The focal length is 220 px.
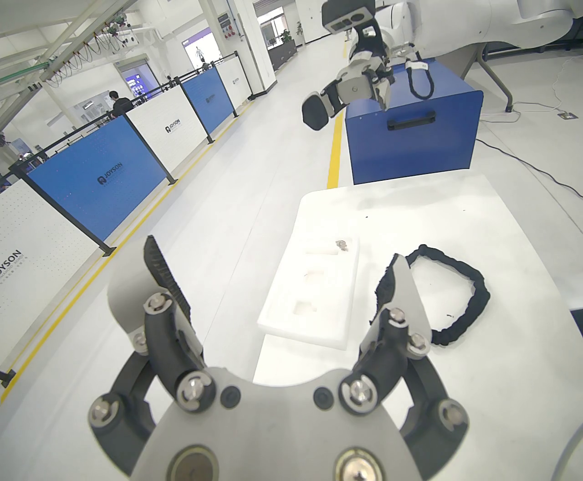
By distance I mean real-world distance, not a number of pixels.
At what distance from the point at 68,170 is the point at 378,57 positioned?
3324 mm

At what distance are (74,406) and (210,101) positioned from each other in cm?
496.4

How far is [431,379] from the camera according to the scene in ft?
0.224

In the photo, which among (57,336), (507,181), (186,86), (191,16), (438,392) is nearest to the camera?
(438,392)

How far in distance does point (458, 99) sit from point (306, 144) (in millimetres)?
2233

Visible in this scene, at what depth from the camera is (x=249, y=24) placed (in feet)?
15.536

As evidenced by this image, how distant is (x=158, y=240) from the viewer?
2.321m

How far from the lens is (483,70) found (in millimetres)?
2583

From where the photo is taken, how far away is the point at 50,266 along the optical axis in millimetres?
2200

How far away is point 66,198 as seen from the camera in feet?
7.712

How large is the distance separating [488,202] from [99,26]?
718.1cm

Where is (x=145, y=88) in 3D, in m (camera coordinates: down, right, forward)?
(-4.219, -3.608, 5.606)

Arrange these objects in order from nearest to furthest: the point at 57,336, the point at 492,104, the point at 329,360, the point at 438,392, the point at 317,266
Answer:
the point at 438,392 < the point at 329,360 < the point at 317,266 < the point at 57,336 < the point at 492,104

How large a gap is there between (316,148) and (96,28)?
18.539 feet

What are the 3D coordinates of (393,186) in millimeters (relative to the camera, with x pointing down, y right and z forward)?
(-201, 397, 744)

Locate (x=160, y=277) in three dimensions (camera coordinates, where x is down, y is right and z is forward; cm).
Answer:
(1.4, -4.9, 8.9)

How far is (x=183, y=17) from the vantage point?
5181 millimetres

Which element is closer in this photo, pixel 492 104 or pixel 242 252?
pixel 242 252

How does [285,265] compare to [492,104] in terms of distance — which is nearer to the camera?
[285,265]

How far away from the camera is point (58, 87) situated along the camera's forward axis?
13.553 ft

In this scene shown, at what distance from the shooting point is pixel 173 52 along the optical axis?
5773 mm

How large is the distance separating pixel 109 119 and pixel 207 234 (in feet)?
7.296

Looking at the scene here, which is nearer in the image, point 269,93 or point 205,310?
point 205,310
